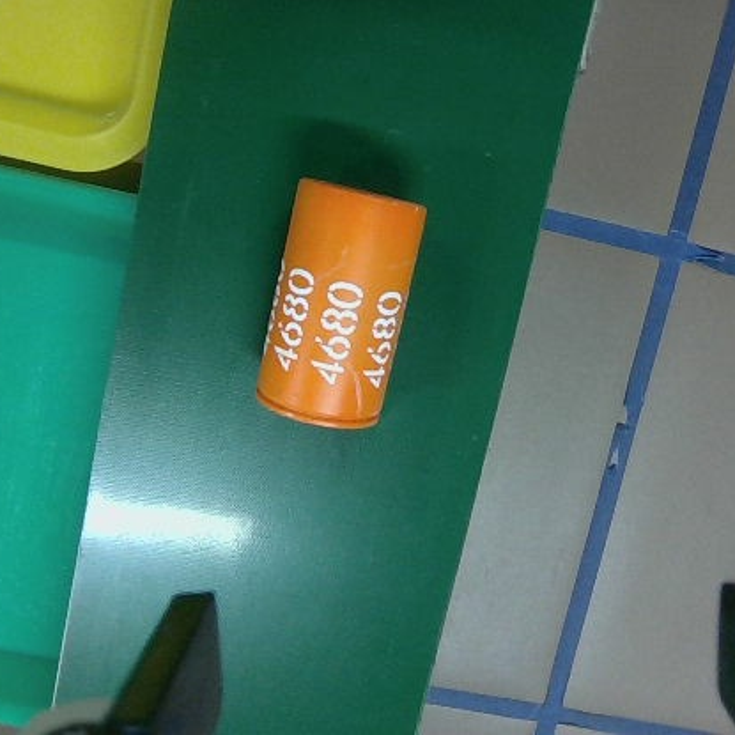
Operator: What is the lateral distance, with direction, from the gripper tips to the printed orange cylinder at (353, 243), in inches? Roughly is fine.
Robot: Estimate: 1 inch left.
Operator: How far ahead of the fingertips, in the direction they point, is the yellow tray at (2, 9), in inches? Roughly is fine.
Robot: That'd be 8 inches.
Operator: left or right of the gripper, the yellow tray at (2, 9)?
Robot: Left!
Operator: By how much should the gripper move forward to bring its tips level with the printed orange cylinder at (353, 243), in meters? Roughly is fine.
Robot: Around 0.12 meters forward.
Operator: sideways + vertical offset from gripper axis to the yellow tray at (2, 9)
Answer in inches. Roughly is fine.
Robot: Go 7 inches left and 6 inches up.
